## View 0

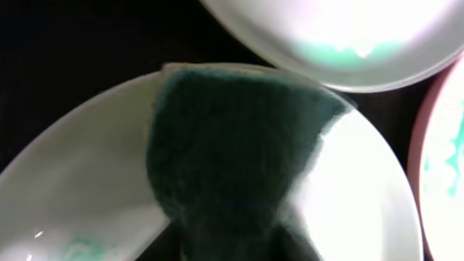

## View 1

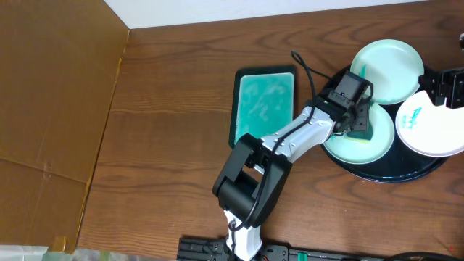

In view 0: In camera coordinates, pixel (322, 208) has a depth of 12.8 cm.
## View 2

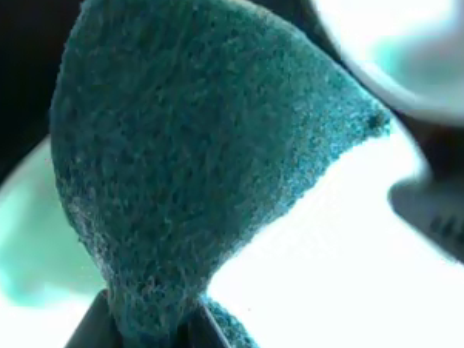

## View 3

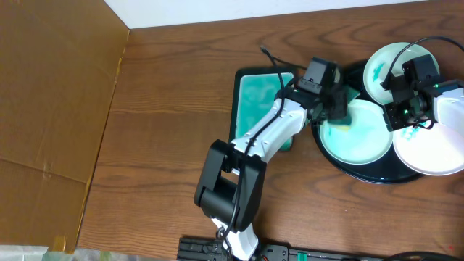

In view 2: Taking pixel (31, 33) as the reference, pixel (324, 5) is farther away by 4.4 cm.
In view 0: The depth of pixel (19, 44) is 9.6 cm.
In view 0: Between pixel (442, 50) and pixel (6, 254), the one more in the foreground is pixel (6, 254).
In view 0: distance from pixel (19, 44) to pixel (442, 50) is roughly 17.7 cm
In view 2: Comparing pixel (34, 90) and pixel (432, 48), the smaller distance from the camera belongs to pixel (34, 90).
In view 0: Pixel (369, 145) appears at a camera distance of 12.0 cm.
